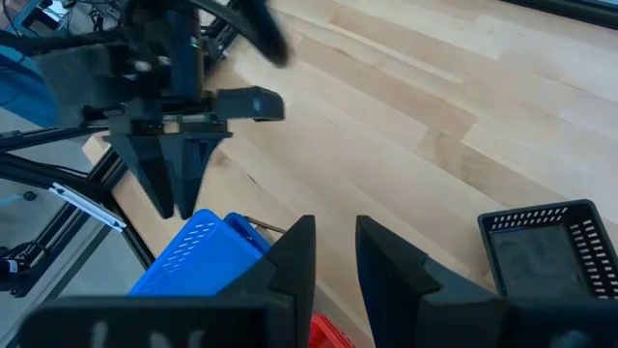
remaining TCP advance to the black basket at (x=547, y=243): 9in
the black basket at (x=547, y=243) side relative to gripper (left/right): right
